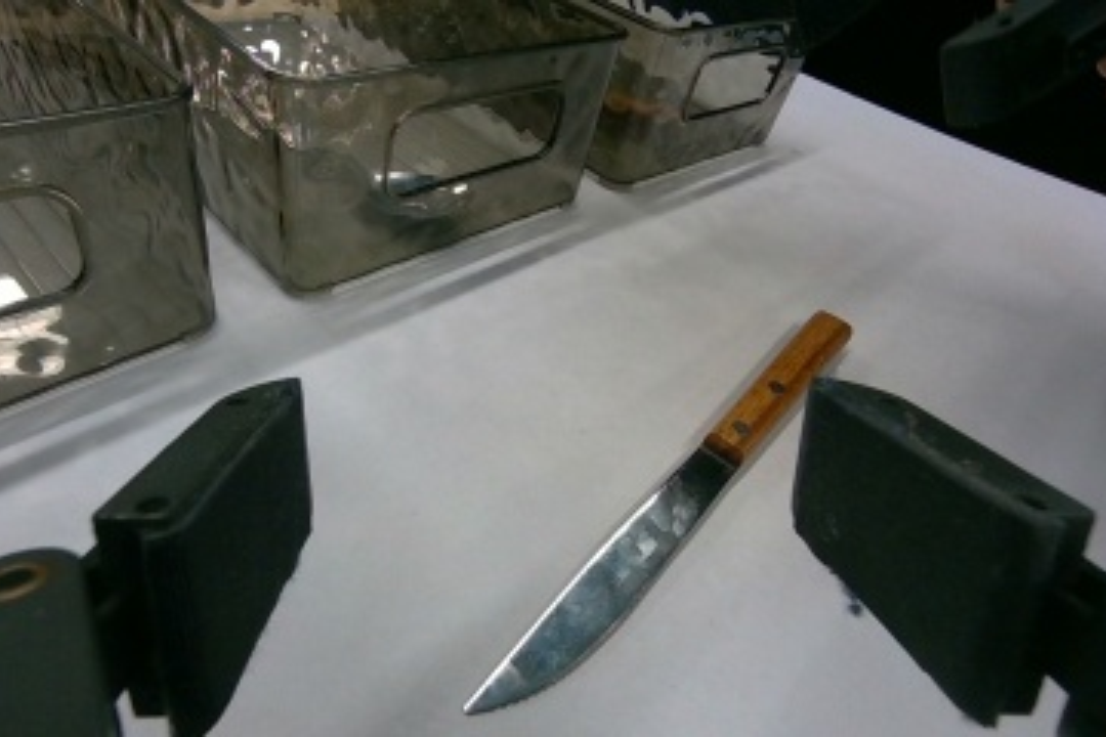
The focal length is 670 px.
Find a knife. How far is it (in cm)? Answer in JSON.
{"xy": [594, 606], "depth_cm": 16.5}
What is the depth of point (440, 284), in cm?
25.1
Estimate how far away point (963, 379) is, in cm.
26.3
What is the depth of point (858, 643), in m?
0.169
